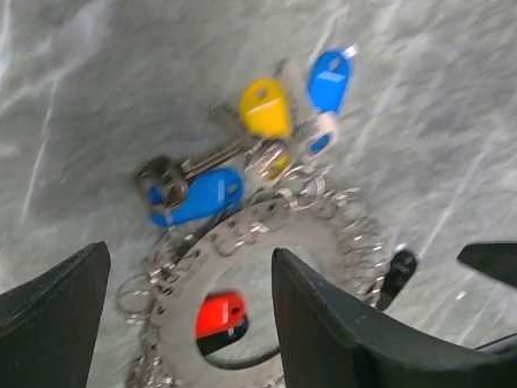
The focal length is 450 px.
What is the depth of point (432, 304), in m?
0.34
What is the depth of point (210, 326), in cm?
24.4
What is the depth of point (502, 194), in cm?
31.9
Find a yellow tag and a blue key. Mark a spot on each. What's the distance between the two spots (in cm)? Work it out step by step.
Yellow tag: at (265, 111), depth: about 20.3 cm
Blue key: at (216, 189), depth: about 20.9 cm
Offset across the image: about 4.2 cm
Depth offset = 20.9 - 20.3 = 0.6 cm
Total distance = sqrt(offset across the image^2 + depth offset^2) = sqrt(4.2^2 + 0.6^2) = 4.2 cm
